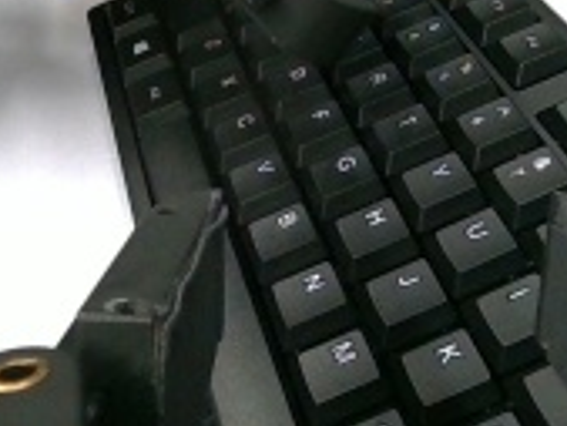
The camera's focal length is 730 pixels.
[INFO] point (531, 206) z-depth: 0.161 meters.
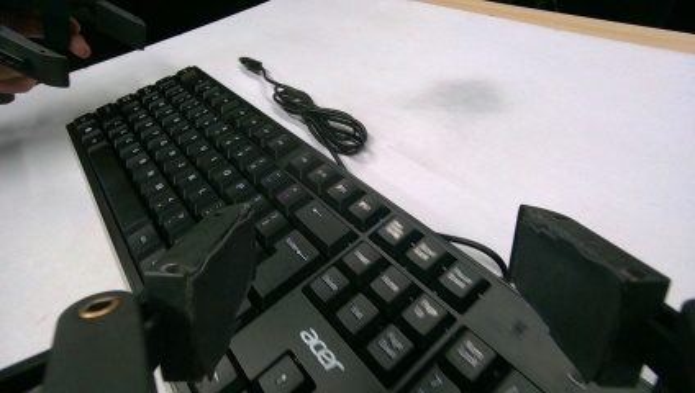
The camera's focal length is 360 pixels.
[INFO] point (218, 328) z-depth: 0.073 meters.
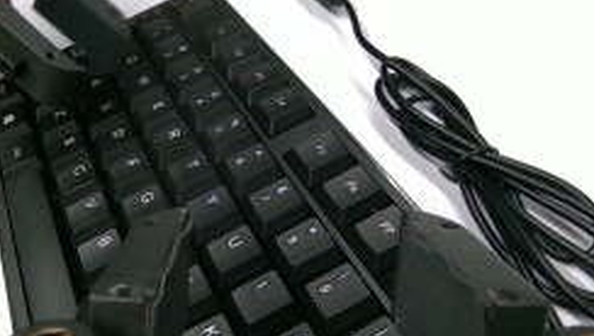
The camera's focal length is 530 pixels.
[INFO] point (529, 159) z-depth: 0.197 meters.
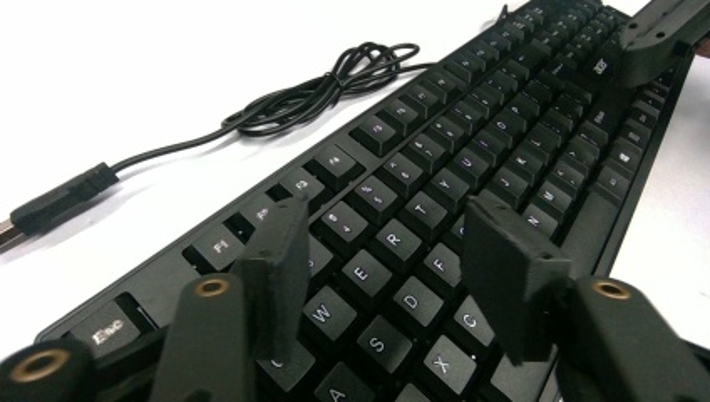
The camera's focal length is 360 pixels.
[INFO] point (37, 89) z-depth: 0.176 meters.
